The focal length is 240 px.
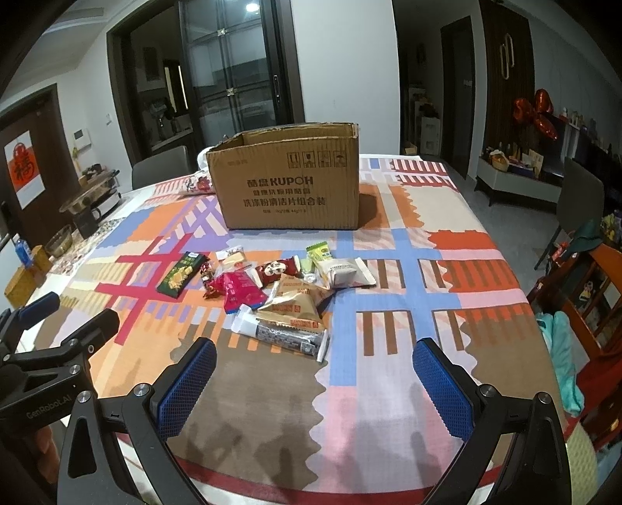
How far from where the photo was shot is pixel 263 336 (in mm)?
235

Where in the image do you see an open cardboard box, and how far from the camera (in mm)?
(288, 183), 335 mm

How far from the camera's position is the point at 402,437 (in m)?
0.15

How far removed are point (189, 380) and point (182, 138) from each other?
9.545 feet

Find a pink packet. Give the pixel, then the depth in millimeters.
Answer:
[241, 291], 269 millimeters

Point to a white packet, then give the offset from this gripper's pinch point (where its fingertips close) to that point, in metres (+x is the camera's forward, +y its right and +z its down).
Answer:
(344, 272), offset (0.143, 0.033, -0.031)

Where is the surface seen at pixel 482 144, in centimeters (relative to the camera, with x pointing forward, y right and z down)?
(177.8, 173.3, -127.3)

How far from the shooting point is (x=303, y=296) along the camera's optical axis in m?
0.23

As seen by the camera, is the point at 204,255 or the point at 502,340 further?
the point at 204,255

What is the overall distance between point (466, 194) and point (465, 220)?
7.156ft

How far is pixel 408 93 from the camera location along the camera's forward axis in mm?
2837

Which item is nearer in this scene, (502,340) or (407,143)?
(502,340)

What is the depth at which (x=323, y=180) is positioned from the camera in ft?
1.06

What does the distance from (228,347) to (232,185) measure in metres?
0.25

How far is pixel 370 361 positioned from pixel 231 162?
32.4 cm

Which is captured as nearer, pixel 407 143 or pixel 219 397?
pixel 219 397

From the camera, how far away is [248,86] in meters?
1.23

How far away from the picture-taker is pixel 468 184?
2.21 meters

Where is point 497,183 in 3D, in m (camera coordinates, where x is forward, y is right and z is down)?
(1.643, 1.698, -0.780)

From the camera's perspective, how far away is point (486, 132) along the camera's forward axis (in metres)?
1.66
